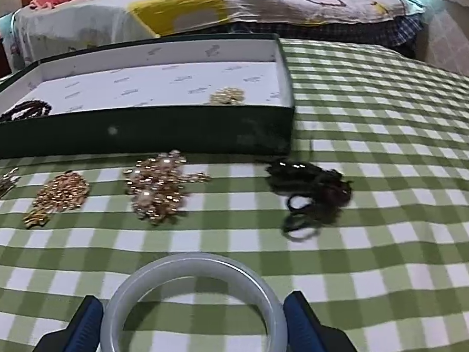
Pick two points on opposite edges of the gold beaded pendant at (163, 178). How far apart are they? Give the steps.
True size ≈ 4.1 cm
Edges: (132, 209), (184, 158)
Size in the image = √((184 - 132)² + (209 - 158)²) = 73 px
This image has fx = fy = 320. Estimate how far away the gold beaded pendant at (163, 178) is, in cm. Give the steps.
Distance from the camera = focal length × true size / size in the image = 320 × 4.1 / 73 = 18.0 cm
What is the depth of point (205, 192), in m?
0.19
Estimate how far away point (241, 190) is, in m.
0.18
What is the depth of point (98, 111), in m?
0.20
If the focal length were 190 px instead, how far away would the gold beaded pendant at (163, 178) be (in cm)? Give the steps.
Distance from the camera = focal length × true size / size in the image = 190 × 4.1 / 73 = 10.7 cm
